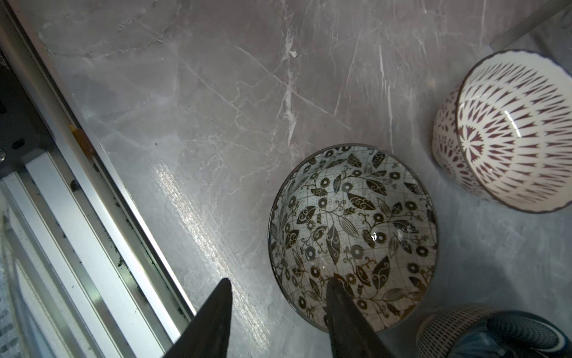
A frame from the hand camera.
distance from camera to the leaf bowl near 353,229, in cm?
17.9 cm
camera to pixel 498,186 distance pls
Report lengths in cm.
17.6 cm
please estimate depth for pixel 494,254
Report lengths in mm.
201 mm
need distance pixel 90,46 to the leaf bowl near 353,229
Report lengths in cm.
29.4 cm
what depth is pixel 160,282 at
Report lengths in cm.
17.8 cm
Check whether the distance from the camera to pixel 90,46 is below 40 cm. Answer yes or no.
yes
